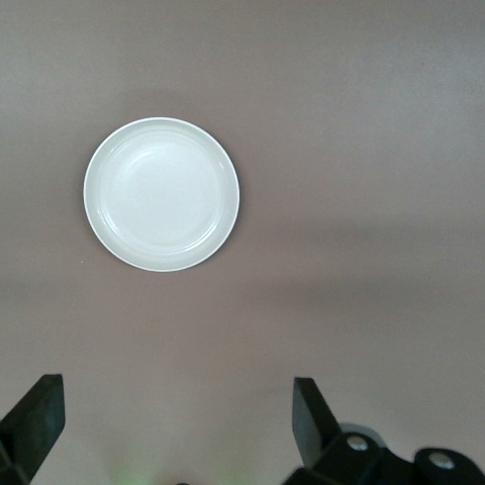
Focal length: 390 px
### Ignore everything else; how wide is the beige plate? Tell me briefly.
0.200 meters or so.

